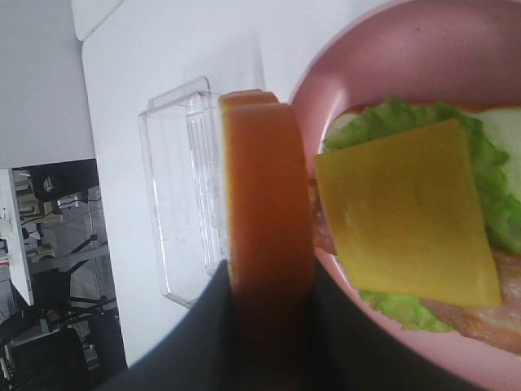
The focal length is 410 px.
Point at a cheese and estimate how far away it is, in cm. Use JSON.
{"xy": [399, 193], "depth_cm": 19.3}
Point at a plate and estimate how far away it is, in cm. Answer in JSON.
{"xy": [420, 50], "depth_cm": 20.6}
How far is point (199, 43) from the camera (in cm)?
38.2
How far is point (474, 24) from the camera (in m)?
0.18
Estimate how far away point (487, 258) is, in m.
0.17
